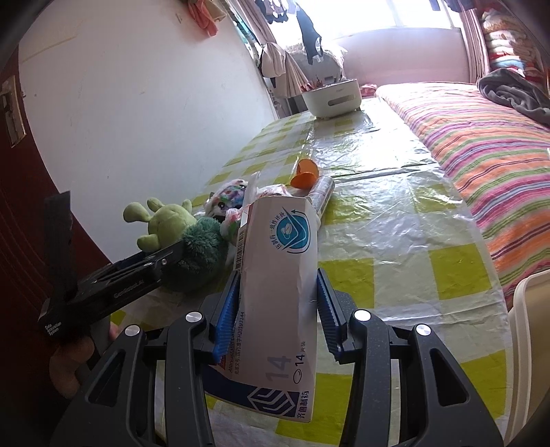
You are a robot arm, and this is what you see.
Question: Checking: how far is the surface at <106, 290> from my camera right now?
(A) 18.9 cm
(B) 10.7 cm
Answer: B

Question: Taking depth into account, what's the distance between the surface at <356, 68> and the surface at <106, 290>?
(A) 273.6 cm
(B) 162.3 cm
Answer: A

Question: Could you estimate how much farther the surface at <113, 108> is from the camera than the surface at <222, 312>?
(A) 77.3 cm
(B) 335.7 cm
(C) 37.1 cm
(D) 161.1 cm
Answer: C

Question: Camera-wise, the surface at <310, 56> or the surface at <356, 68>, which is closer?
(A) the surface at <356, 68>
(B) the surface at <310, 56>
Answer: B

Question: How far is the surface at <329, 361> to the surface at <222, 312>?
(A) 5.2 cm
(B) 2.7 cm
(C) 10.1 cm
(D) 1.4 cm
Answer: C

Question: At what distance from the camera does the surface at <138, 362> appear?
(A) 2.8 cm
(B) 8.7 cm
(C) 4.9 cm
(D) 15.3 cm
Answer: C

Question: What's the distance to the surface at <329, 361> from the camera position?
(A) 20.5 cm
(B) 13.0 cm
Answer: B

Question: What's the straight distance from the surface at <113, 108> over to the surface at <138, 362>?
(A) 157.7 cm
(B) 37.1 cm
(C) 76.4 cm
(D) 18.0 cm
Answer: C

